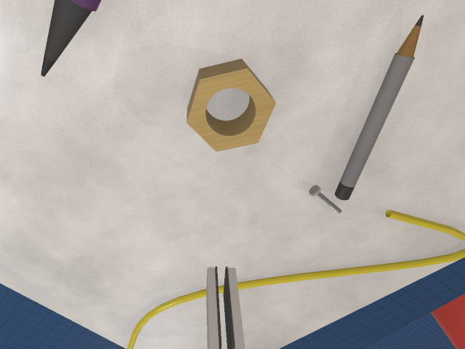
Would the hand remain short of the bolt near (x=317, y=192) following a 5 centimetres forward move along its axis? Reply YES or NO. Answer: YES
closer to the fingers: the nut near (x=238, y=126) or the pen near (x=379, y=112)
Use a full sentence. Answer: Out of the nut near (x=238, y=126) and the pen near (x=379, y=112), the TCP is closer to the nut.
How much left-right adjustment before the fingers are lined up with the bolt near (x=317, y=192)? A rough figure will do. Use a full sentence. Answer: The side-to-side move that centers the gripper on the bolt near (x=317, y=192) is 6 centimetres right.
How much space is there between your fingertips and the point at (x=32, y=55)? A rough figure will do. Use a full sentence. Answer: From the fingertips, the distance to the point at (x=32, y=55) comes to 14 centimetres.
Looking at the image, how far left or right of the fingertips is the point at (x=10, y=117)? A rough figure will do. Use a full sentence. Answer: To be in line with the point at (x=10, y=117), the fingertips should slide 11 centimetres left.
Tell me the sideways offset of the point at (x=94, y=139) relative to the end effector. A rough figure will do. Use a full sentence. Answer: Relative to the jaws, the side-to-side position of the point at (x=94, y=139) is 7 centimetres left.
